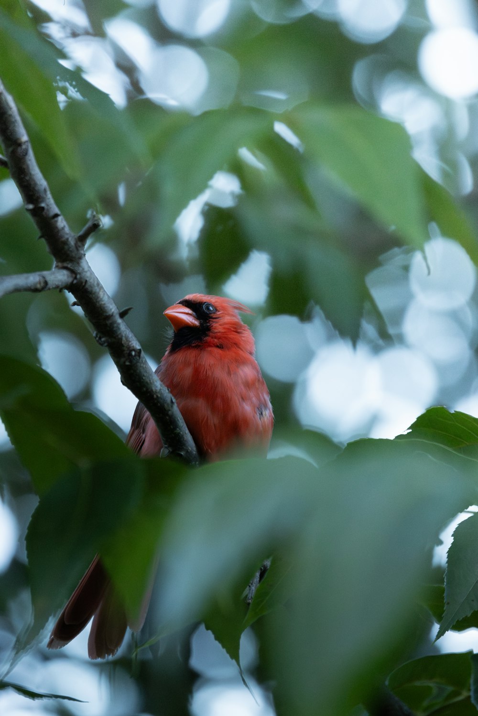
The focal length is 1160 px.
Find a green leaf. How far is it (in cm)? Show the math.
Location: (77, 527)
Edges: (29, 634), (130, 455)
Span in the image = √((130 - 29)² + (634 - 455)²) = 206 px
Actual span ≈ 9.5 cm
Depth = focal length · actual span / span in the image = 1160 · 9.5 / 206 = 53.5 cm
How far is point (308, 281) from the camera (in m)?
0.774
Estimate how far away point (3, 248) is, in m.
0.663
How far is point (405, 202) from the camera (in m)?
0.615
